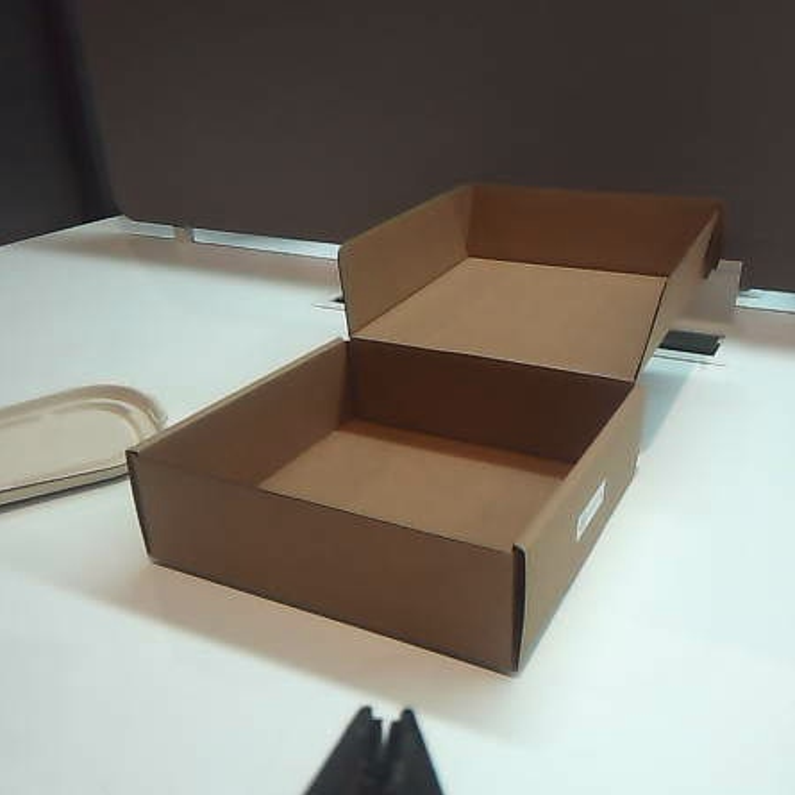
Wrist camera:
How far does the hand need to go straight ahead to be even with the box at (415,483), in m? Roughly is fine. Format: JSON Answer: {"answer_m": 0.32}
